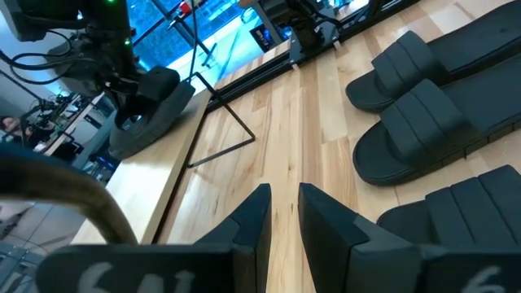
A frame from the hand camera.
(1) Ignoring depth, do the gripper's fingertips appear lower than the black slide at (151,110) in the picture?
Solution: yes
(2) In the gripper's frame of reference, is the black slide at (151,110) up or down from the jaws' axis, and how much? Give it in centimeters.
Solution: down 3 cm
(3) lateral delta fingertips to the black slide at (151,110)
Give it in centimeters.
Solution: left 19 cm
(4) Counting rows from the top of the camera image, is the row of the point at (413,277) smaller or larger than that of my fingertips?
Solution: larger
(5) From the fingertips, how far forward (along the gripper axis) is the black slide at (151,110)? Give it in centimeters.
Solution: 33 cm
